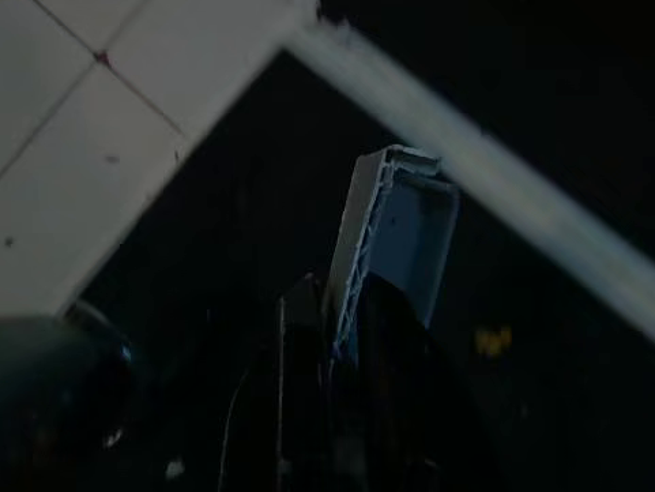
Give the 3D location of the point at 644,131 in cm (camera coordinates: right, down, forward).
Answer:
(36.9, -13.4, 64.9)

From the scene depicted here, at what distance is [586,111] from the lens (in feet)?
2.15

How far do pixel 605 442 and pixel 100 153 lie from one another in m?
0.72

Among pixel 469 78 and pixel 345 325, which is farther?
pixel 469 78

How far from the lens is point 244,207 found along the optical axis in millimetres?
695

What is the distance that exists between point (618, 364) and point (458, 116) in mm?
343

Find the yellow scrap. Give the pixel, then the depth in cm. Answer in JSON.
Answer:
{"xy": [488, 341], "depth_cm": 66.5}

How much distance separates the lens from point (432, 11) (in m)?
0.67

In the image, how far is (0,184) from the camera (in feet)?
2.41

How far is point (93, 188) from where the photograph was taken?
0.72 metres

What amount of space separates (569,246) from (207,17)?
0.54 meters

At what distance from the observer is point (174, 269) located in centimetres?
70.3

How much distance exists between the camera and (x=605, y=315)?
654 millimetres

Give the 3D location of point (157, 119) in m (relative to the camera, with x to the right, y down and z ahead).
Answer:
(-0.229, -0.170, 0.709)

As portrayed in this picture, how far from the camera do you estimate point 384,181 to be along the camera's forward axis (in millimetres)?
97

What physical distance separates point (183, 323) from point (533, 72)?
0.53 m
